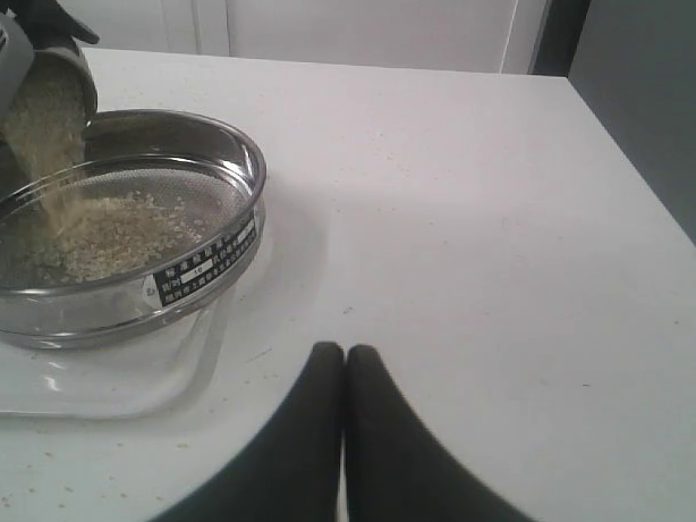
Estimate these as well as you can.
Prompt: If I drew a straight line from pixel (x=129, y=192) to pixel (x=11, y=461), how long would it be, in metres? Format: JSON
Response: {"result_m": 0.214}

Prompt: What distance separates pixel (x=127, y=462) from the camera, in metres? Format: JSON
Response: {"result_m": 0.274}

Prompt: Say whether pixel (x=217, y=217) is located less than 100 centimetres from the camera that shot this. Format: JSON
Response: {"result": true}

